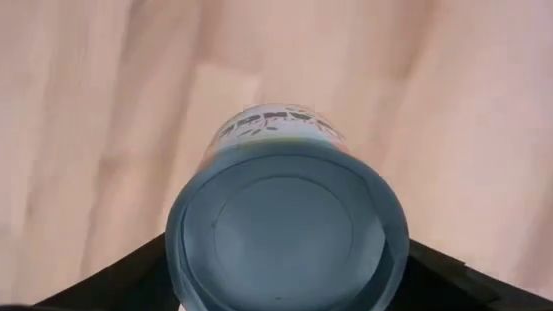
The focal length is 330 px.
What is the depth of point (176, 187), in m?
0.225
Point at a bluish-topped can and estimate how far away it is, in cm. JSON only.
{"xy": [287, 233], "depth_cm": 8.7}
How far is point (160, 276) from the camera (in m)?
0.080
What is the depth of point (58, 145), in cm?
22.3
